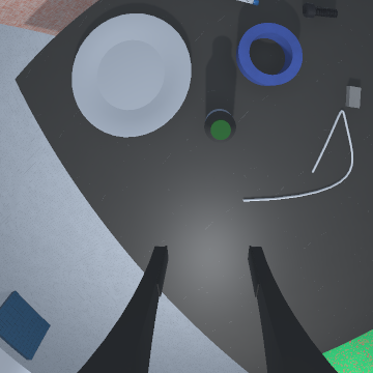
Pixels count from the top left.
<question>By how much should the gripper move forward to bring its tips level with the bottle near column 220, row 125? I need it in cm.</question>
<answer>That'd be 26.8 cm.</answer>
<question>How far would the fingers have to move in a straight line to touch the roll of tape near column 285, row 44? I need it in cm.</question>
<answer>I estimate 40.5 cm.</answer>
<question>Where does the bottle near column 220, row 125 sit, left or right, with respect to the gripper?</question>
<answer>Should be right.</answer>
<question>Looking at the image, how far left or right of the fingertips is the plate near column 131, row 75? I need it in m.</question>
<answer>0.148 m left to line up with the plate near column 131, row 75.</answer>
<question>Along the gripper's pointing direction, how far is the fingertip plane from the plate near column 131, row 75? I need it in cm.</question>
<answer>37.8 cm.</answer>
